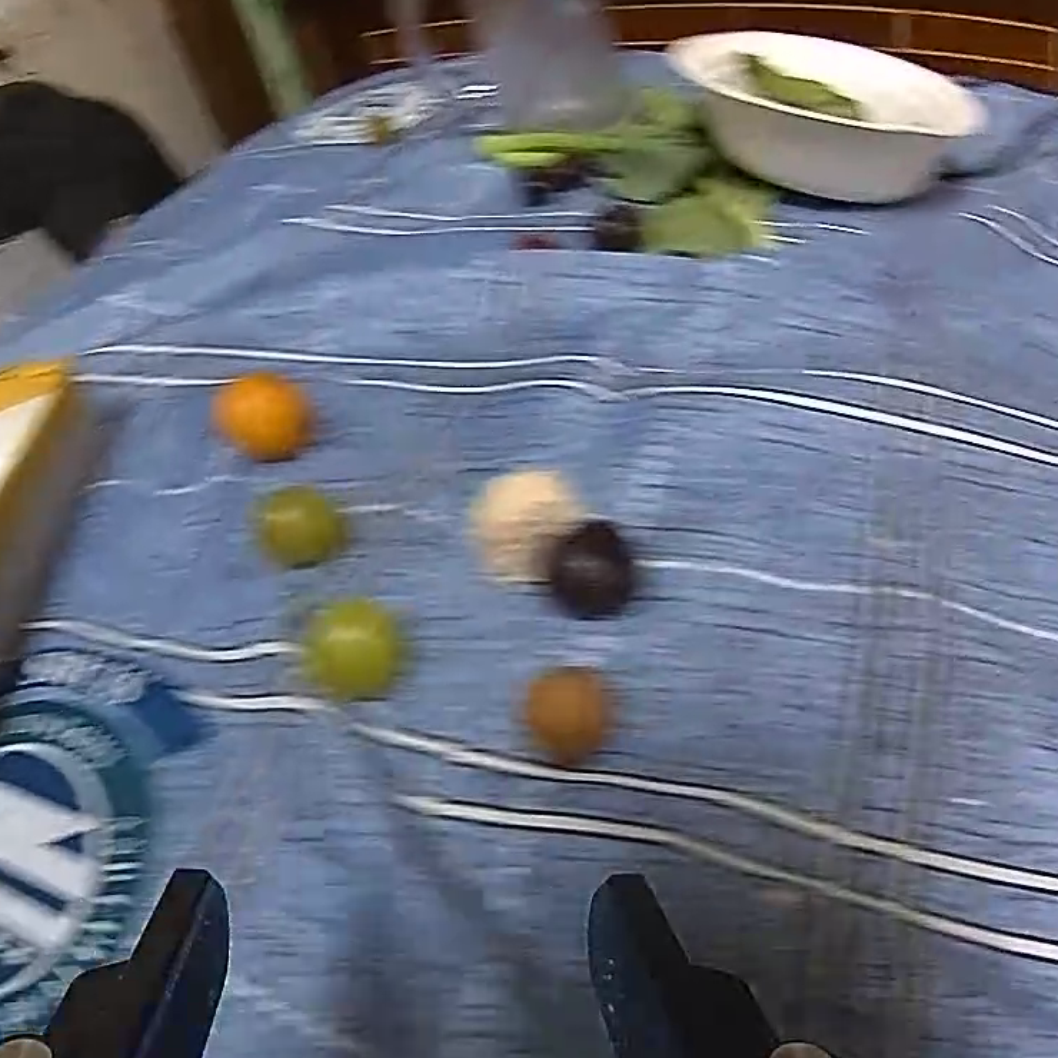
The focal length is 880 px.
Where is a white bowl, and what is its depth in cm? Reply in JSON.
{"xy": [881, 156], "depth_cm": 29.0}
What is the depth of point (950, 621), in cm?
19.0
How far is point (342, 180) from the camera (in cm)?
49.0
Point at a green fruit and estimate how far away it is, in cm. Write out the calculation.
Location: (348, 639)
Endpoints: (353, 598), (353, 698)
Size in pixels = 698 − 598 = 100 px
Actual size ≈ 2.5 cm
Depth = focal length × actual size / size in pixels = 880 × 2.5 / 100 = 22.0 cm
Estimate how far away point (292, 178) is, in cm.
51.4
